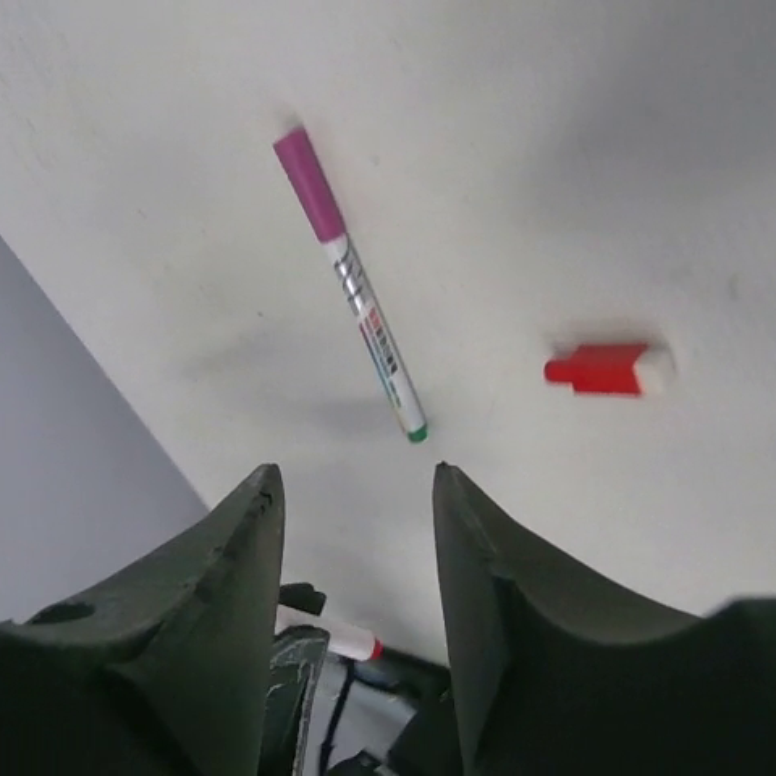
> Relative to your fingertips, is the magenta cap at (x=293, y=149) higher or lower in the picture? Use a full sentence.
In the picture, the magenta cap at (x=293, y=149) appears higher than the fingertips.
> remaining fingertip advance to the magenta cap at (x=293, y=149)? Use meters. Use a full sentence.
The gripper's remaining advance to be level with the magenta cap at (x=293, y=149) is 0.144 m.
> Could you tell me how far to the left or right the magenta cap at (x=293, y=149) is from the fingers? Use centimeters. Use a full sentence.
To line the gripper up with the magenta cap at (x=293, y=149), it needs to move 2.5 cm left.
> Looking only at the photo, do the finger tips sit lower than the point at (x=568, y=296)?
Yes.
